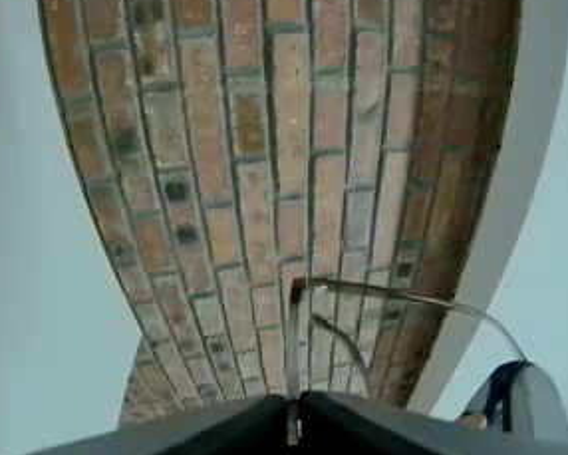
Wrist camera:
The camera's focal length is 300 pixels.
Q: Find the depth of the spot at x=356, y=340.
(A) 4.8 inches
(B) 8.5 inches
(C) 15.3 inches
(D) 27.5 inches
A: (D) 27.5 inches
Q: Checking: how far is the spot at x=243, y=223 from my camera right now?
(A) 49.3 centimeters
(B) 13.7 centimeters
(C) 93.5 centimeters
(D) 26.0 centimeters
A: (A) 49.3 centimeters
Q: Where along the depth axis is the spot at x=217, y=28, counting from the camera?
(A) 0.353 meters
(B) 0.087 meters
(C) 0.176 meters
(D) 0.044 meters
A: (A) 0.353 meters
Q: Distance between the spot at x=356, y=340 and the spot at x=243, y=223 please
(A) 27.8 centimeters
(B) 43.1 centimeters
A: (B) 43.1 centimeters
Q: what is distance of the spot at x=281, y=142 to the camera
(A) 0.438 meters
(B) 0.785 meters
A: (A) 0.438 meters
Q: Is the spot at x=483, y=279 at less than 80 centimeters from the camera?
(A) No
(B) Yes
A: (B) Yes
